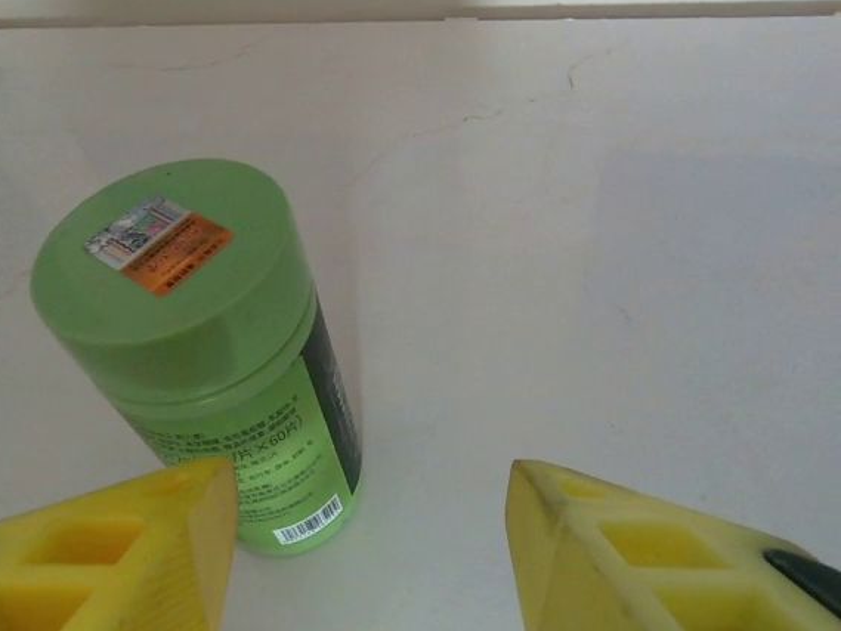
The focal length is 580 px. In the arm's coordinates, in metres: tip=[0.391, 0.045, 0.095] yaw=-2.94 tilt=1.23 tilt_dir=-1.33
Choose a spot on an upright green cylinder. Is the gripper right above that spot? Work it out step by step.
Upright green cylinder: pixel (191, 353)
Spot straight below the gripper: (407, 620)
Gap right in the picture ~ -0.028 m
Gap up in the picture ~ 0.016 m
Picture right, in the arm's axes = (cos(yaw), sin(yaw)) = (cos(-2.94), sin(-2.94)) = (-0.980, -0.200)
Picture up, in the arm's axes = (-sin(yaw), cos(yaw)) = (0.200, -0.980)
Move = gap right * picture right + gap up * picture up = -0.028 * (-0.980, -0.200) + 0.016 * (0.200, -0.980) = (0.031, -0.010) m
New position = tip + move = (0.391, 0.045) + (0.031, -0.010) = (0.422, 0.035) m
Length of the move = sqrt(0.031**2 + (-0.010)**2) = 0.033 m
Lined up (within 0.02 m)? 0.033 >= 0.02, so no
